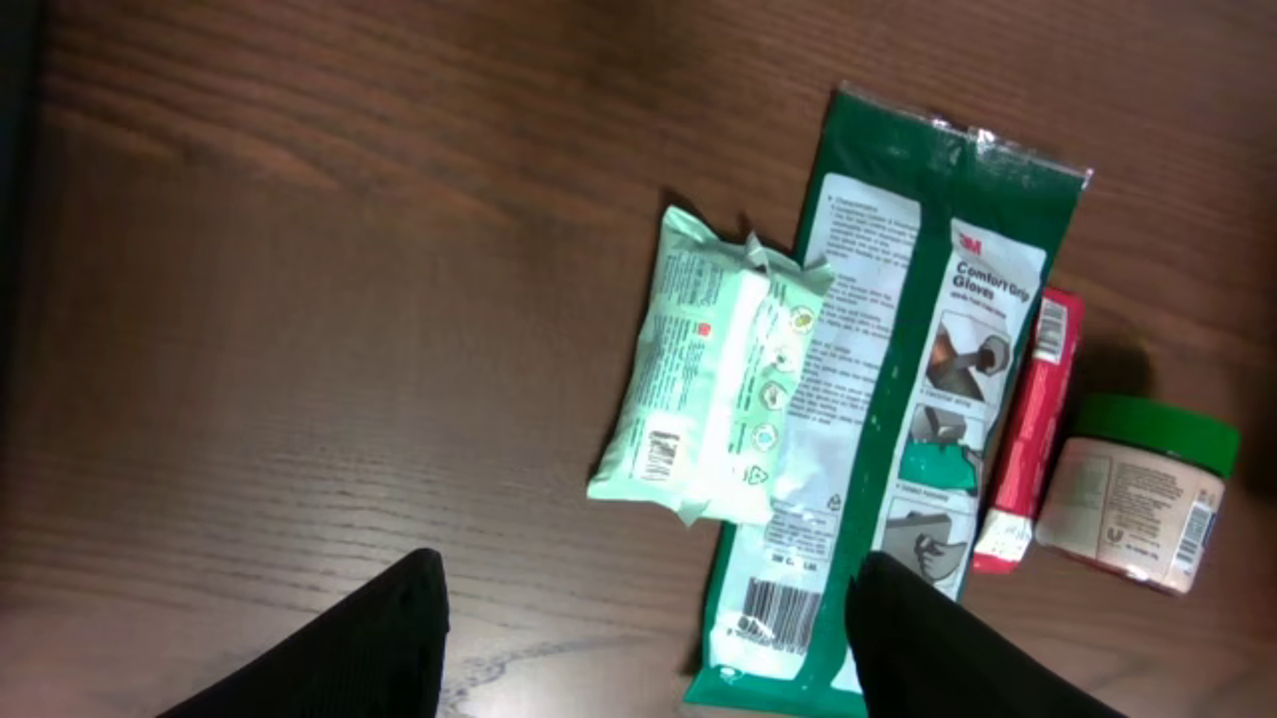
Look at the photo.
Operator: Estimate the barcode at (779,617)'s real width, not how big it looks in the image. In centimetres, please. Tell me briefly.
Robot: About 3.5 centimeters, judging by the image.
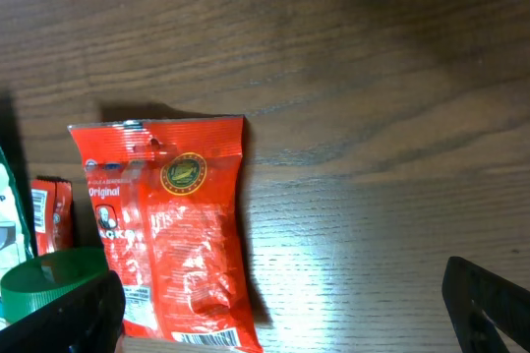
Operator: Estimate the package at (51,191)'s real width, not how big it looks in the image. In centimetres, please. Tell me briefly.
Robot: About 2.8 centimeters, judging by the image.
